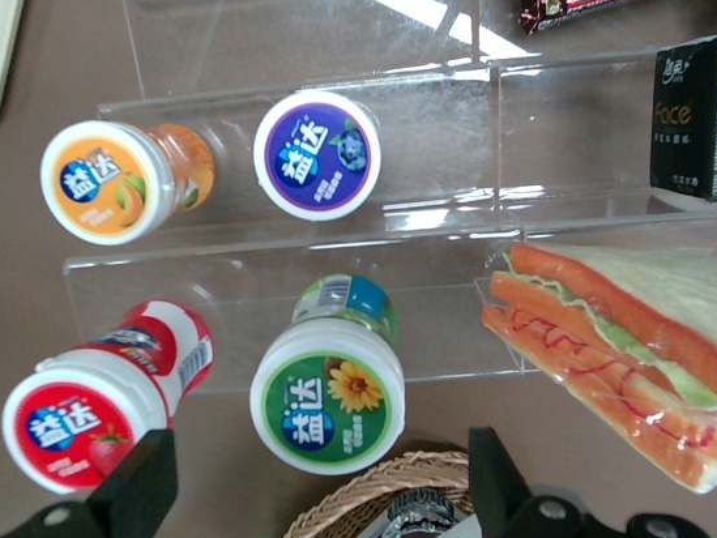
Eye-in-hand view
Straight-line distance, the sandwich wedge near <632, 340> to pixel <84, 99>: 39.8 centimeters.
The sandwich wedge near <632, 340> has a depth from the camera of 17.2 centimeters.
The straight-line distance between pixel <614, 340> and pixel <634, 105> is 25.4 centimeters.
